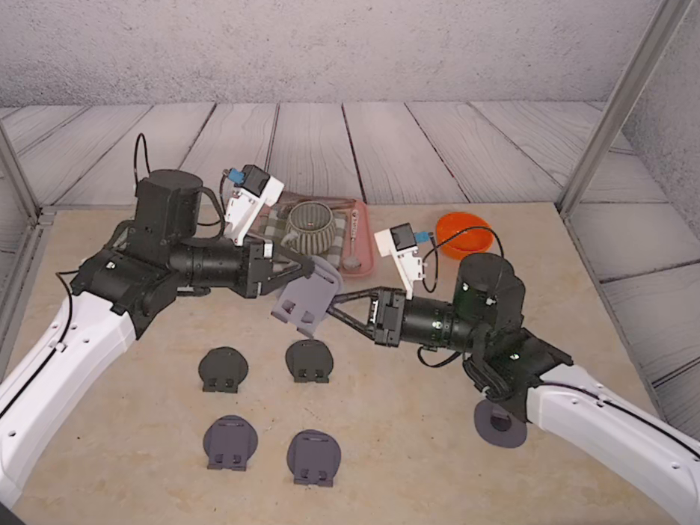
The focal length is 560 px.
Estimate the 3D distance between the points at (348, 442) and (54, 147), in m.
0.807
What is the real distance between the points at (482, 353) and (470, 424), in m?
0.363
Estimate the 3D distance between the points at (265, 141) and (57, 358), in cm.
75.7
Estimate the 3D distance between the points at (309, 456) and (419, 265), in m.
0.371
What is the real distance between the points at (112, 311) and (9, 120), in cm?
76.0
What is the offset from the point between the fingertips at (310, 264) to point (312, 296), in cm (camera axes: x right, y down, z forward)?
0.4, 4.0, 1.3
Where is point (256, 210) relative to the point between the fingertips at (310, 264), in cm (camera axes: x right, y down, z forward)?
-6.5, -6.2, -5.3
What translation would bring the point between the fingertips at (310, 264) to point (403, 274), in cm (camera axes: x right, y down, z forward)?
11.0, 1.2, -1.5
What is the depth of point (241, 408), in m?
0.943
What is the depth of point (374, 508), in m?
0.839
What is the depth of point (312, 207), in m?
1.144
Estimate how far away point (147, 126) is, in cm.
111.6
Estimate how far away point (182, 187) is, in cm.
56.4
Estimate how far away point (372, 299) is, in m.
0.686
